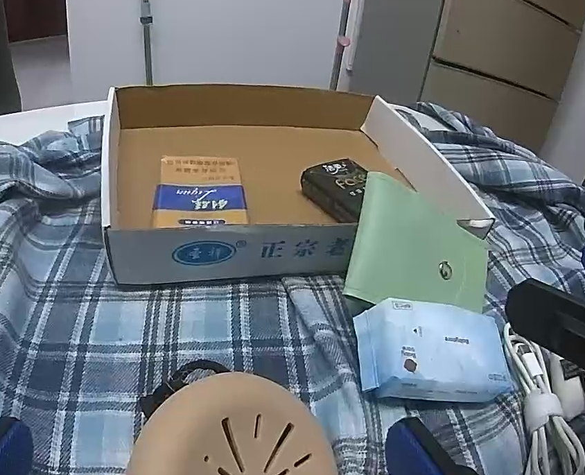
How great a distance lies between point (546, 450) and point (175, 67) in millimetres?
1397

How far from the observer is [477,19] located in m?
0.910

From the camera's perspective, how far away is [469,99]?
1061 mm

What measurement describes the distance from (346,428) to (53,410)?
12.6 centimetres

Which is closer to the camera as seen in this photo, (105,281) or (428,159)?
(105,281)

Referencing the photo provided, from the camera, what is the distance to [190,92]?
331 millimetres

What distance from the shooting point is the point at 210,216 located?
0.768 feet

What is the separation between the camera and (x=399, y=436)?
0.097 meters

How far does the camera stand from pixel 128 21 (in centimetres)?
114.1

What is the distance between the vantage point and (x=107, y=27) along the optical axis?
1131 millimetres

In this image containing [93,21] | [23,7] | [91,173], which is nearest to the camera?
[91,173]

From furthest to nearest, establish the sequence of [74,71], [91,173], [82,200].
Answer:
[74,71], [91,173], [82,200]

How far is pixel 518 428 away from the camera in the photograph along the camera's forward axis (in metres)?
0.181

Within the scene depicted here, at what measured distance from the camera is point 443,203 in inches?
12.32

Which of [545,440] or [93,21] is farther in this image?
[93,21]

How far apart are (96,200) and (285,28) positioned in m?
1.246

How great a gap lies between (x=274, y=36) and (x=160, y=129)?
1138mm

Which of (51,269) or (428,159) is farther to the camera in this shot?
(428,159)

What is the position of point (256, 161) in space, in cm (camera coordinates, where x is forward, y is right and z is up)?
(32.5, -2.6, 5.9)

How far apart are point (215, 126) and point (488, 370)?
0.929ft

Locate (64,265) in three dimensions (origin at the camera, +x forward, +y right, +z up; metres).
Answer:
(0.214, -0.126, -0.013)

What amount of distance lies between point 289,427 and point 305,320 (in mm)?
82

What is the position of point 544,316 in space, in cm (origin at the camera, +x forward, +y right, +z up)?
(11.8, 8.2, -2.1)
